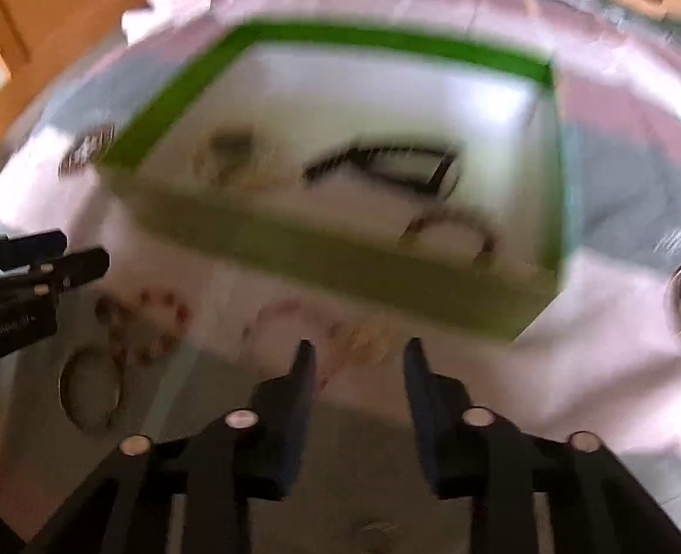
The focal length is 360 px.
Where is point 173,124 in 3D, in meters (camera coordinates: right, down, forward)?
(-0.135, -0.119, 0.249)

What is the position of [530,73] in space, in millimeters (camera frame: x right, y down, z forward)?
(147, -157, 222)

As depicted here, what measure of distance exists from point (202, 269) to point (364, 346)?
0.119 metres

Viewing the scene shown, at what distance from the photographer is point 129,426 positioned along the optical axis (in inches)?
7.28

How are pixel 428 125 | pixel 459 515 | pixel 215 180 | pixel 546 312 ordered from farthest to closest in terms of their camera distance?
pixel 428 125 → pixel 215 180 → pixel 546 312 → pixel 459 515

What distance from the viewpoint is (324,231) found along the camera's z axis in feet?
0.494

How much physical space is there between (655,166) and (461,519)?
1.109 feet

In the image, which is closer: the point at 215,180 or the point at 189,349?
the point at 189,349

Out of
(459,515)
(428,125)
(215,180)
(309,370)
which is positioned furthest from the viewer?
(428,125)

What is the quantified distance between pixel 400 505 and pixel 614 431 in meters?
0.128

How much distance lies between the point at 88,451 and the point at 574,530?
0.258 meters

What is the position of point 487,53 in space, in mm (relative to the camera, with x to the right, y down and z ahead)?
(112, -171, 225)

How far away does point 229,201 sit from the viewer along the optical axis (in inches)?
6.33

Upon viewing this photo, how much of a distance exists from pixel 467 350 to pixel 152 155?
256 mm

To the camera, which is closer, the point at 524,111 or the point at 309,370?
the point at 309,370

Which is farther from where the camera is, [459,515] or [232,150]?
[232,150]

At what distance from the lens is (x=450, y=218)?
0.228 meters

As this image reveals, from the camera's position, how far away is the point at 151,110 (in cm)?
22.2

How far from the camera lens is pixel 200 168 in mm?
247

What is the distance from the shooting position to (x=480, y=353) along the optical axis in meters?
0.186

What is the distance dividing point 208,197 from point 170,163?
0.414 ft

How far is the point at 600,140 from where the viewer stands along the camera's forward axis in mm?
252

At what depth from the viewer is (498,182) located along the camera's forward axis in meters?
0.238
